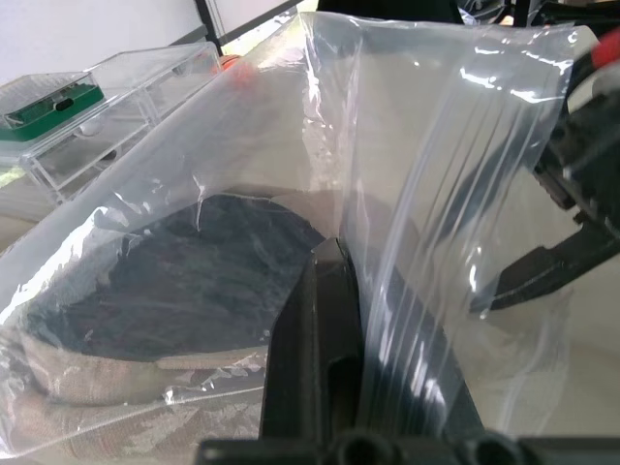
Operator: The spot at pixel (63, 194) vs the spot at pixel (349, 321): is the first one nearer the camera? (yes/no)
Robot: No
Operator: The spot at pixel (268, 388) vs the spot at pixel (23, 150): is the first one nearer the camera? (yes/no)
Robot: Yes
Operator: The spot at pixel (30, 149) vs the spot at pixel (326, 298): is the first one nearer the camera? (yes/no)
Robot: No
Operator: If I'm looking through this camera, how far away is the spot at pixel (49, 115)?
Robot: The range from the camera to the spot at pixel (49, 115) is 14.2in.
